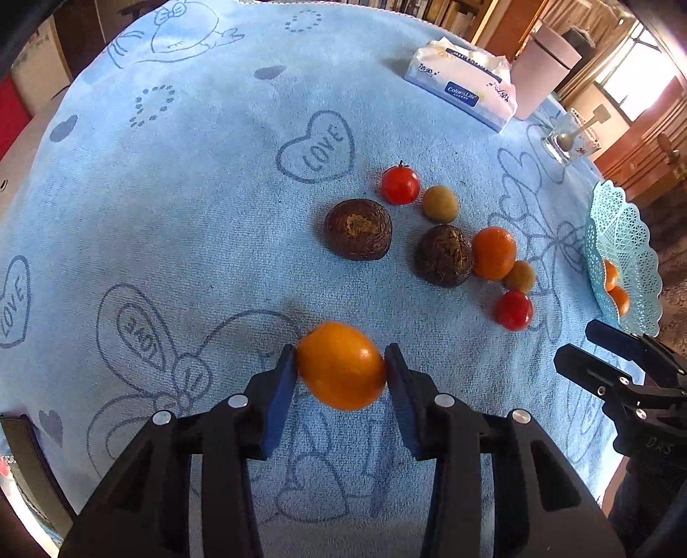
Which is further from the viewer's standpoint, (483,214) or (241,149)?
(483,214)

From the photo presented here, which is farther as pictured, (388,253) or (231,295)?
(388,253)

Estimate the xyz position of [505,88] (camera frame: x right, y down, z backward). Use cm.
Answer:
(18.3, -21.7, -19.0)

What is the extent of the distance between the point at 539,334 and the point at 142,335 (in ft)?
0.950

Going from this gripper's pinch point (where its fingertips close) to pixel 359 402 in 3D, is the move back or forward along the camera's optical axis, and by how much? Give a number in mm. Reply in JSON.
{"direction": "back", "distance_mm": 24}

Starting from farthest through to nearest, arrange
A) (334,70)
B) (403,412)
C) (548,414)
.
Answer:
(334,70), (548,414), (403,412)

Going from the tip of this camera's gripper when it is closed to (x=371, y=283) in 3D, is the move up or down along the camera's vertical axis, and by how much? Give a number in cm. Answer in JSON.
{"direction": "up", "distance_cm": 3.4}

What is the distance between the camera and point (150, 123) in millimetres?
157

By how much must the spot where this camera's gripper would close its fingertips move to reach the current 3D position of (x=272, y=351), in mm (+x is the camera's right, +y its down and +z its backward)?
(-38, 3, -9)

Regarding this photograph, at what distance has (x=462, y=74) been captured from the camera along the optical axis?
189mm

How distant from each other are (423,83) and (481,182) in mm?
133

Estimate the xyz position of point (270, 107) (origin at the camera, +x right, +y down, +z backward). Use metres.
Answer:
(-0.059, -0.148, -0.182)

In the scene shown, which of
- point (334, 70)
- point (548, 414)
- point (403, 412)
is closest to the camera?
point (403, 412)

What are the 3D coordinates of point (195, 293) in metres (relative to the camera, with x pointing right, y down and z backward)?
(-0.086, 0.006, -0.140)

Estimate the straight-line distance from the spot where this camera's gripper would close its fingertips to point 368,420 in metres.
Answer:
0.046

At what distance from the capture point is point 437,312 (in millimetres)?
161

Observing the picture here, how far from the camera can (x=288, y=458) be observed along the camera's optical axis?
121mm

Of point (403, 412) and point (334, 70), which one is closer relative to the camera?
point (403, 412)

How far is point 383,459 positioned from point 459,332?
95 millimetres

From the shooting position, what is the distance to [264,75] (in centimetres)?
19.2

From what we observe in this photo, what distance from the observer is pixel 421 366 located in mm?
150

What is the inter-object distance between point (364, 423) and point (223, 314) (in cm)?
10.2

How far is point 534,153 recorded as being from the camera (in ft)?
0.755

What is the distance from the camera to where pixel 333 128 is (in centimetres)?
18.6

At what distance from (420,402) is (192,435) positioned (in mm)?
72

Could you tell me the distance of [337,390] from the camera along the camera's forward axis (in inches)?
4.08
